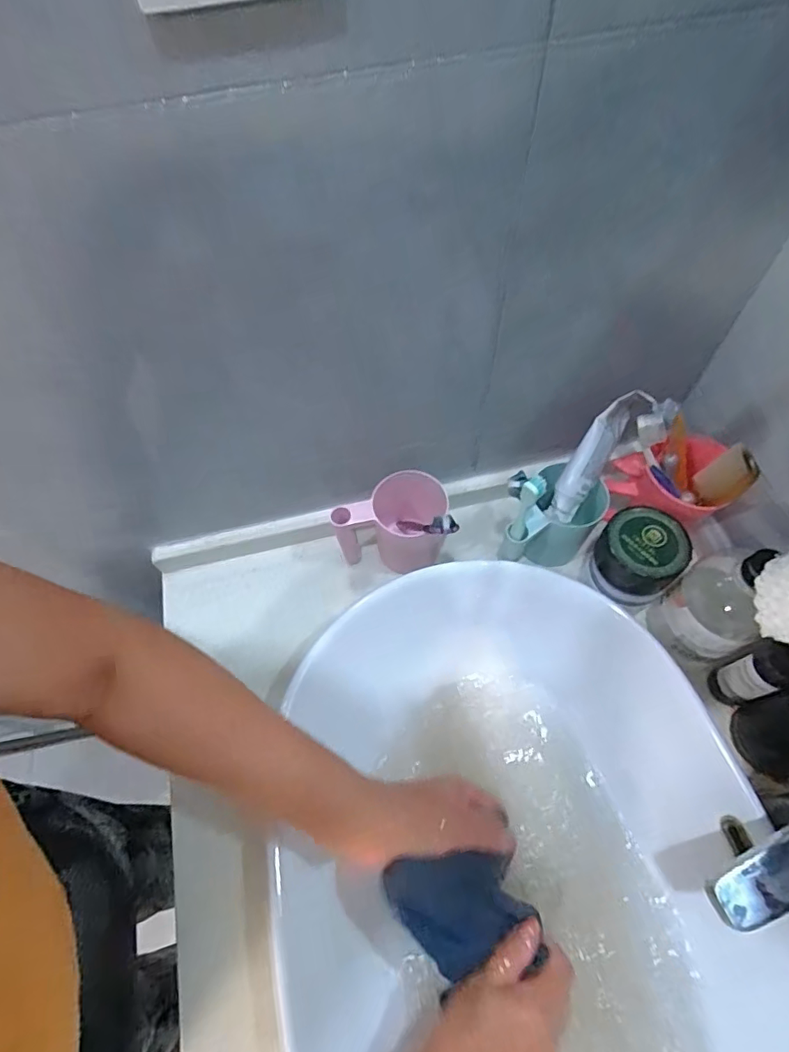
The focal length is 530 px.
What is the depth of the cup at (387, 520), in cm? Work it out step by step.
Edges: (330, 513), (448, 513)
Real size parallel to the image plane ~ 12.7 cm
Apparent size = 448 - 330 = 118 px
Depth = focal length * real size / apparent size = 530 * 12.7 / 118 = 57.0 cm
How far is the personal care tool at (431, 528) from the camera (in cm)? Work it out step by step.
Edges: (401, 530), (457, 523)
Real size parallel to the image plane ~ 5.5 cm
Apparent size = sqrt((457 - 401)**2 + (530 - 523)**2) = 56 px
Depth = focal length * real size / apparent size = 530 * 5.5 / 56 = 52.1 cm
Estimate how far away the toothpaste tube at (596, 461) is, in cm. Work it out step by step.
Edges: (641, 390), (548, 516)
Real size parallel to the image plane ~ 15.2 cm
Apparent size = sqrt((641 - 548)**2 + (516 - 390)**2) = 157 px
Depth = focal length * real size / apparent size = 530 * 15.2 / 157 = 51.3 cm
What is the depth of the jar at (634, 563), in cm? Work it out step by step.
Edges: (669, 515), (608, 598)
Real size parallel to the image plane ~ 9.8 cm
Apparent size = sqrt((669 - 608)**2 + (598 - 515)**2) = 103 px
Depth = focal length * real size / apparent size = 530 * 9.8 / 103 = 50.4 cm
